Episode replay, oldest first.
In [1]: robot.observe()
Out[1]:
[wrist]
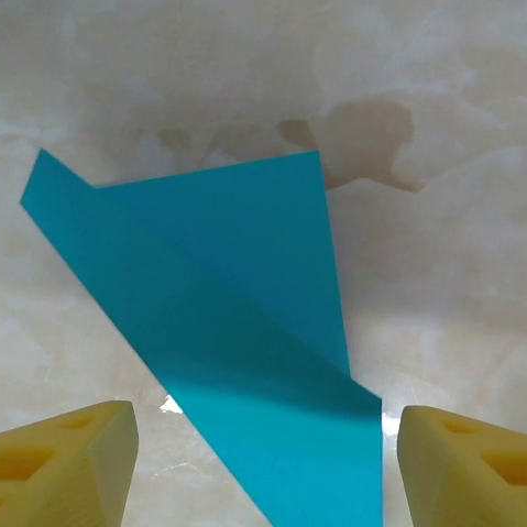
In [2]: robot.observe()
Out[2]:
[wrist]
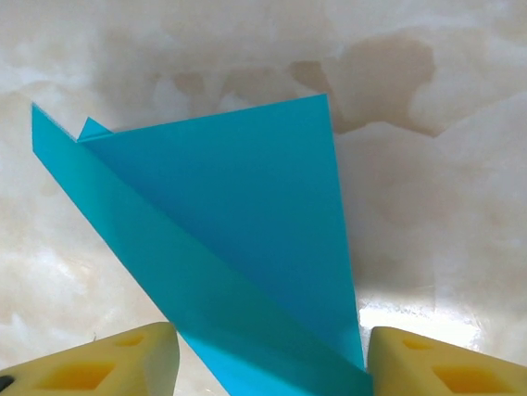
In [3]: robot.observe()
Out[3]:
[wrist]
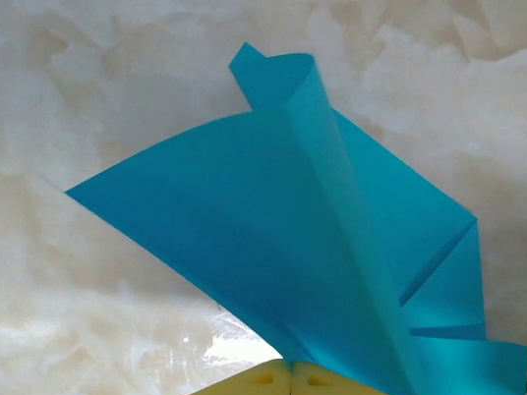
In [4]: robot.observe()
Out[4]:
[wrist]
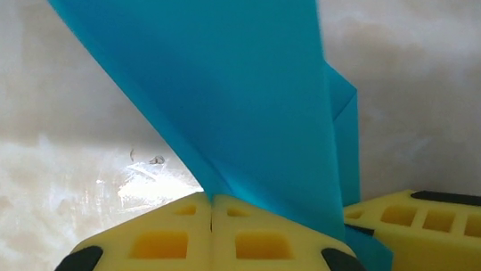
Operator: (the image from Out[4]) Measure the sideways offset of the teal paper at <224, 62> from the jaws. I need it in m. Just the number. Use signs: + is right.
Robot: +0.004
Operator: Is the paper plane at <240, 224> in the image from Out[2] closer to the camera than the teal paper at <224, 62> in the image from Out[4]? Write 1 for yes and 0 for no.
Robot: 1
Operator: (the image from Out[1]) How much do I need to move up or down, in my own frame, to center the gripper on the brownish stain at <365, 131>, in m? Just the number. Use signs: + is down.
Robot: -0.052
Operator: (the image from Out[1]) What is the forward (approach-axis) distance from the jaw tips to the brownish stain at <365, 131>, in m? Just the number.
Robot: 0.064
